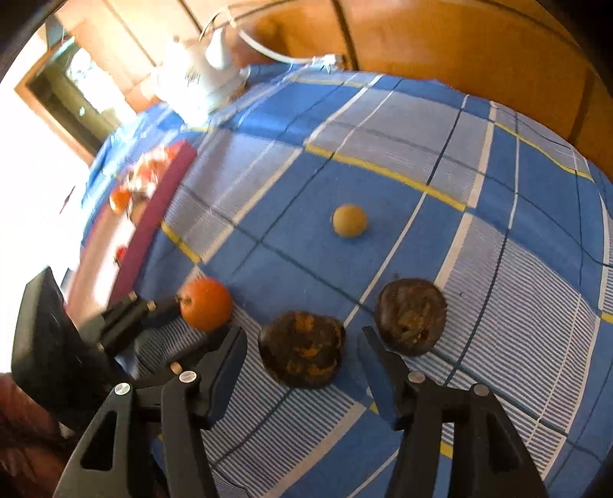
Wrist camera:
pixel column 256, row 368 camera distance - 15.0 centimetres
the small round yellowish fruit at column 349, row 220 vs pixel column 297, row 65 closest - The small round yellowish fruit at column 349, row 220
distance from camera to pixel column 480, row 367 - 10.6 centimetres
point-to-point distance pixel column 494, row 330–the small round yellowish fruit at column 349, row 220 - 12.6 centimetres
